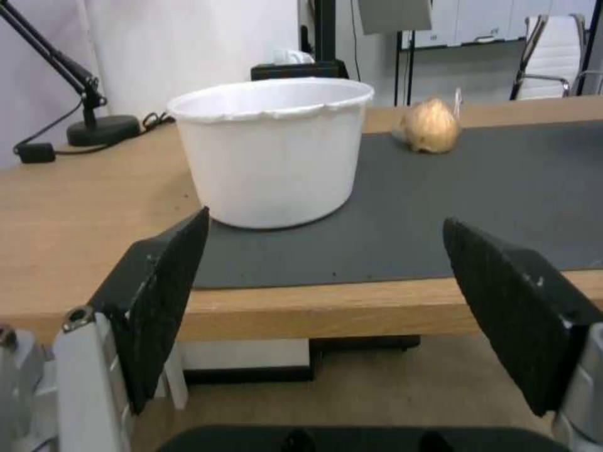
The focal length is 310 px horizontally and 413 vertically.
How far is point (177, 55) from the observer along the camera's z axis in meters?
0.80

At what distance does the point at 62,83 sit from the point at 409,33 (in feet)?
8.46

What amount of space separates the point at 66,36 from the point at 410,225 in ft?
2.92

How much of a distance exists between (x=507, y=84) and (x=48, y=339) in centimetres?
362.0

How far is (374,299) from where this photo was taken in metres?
0.23

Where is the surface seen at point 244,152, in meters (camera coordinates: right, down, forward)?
(-0.050, -0.050, 0.270)

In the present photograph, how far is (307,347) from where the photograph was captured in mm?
1137

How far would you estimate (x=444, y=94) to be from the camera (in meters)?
2.91

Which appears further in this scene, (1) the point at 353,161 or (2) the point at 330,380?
(2) the point at 330,380

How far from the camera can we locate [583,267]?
0.792 feet

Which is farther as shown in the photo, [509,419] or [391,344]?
[391,344]

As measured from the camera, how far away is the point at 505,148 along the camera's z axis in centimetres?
47.9

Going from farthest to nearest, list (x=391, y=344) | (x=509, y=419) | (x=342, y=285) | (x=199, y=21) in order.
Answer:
(x=391, y=344), (x=509, y=419), (x=199, y=21), (x=342, y=285)

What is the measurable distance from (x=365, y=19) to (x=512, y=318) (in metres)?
2.14

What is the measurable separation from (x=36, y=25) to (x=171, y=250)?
0.96 m

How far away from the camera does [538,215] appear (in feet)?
1.01

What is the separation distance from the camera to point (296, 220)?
1.007 ft

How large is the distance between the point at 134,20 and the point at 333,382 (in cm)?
107.4

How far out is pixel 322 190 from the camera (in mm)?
305

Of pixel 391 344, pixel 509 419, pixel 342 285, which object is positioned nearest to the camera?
pixel 342 285

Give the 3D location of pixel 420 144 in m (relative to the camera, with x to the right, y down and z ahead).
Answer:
(0.188, -0.097, 0.475)

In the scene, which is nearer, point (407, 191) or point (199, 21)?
point (407, 191)

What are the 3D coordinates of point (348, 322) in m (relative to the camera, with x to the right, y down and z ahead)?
(0.036, 0.055, 0.232)
